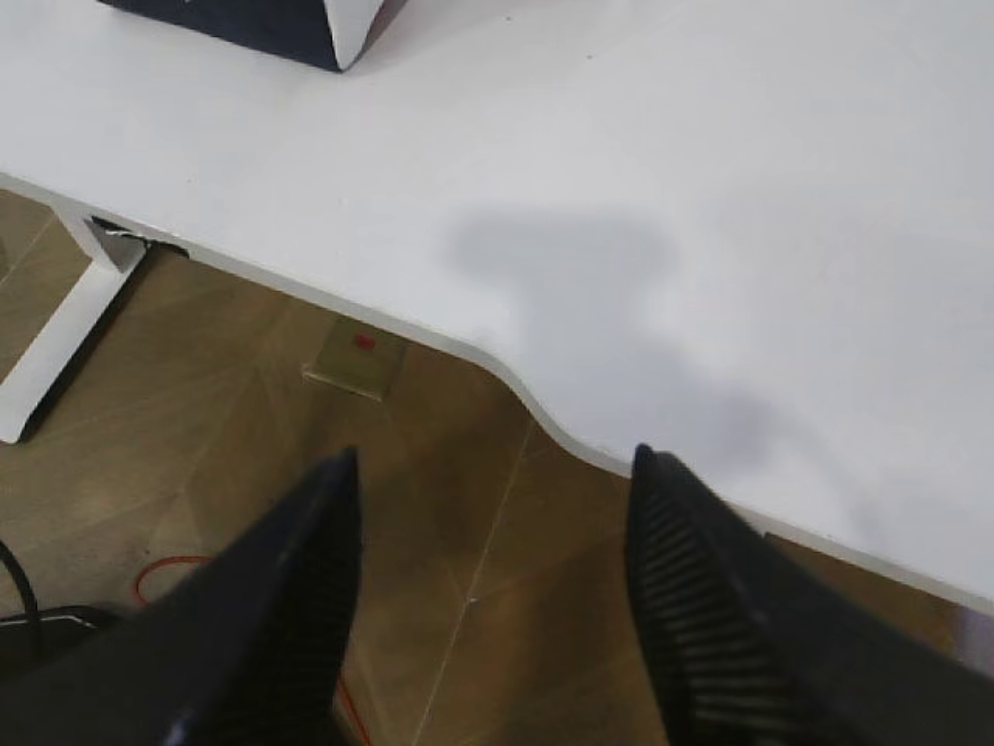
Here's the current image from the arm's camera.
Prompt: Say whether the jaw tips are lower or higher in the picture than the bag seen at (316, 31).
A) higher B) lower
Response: B

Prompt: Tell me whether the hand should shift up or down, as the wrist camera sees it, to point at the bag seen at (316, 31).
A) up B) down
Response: A

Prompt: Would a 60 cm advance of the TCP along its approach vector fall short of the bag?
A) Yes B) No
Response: B

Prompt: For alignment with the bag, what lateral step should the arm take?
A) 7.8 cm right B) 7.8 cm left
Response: B

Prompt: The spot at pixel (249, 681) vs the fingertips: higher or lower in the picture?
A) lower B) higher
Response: A

